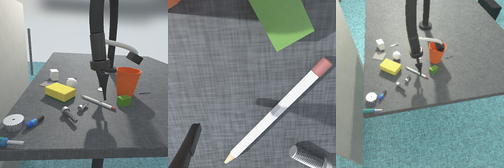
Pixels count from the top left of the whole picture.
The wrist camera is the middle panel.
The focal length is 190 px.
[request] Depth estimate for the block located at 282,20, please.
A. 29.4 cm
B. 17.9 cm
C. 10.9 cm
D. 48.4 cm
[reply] C. 10.9 cm
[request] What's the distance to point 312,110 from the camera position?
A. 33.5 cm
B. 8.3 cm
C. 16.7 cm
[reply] C. 16.7 cm
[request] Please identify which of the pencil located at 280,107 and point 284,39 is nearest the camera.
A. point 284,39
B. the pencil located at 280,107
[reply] A. point 284,39
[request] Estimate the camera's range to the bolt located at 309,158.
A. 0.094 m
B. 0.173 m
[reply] B. 0.173 m
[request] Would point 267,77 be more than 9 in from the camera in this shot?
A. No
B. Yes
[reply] A. No
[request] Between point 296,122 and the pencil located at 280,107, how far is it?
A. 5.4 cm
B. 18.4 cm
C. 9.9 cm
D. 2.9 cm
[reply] D. 2.9 cm
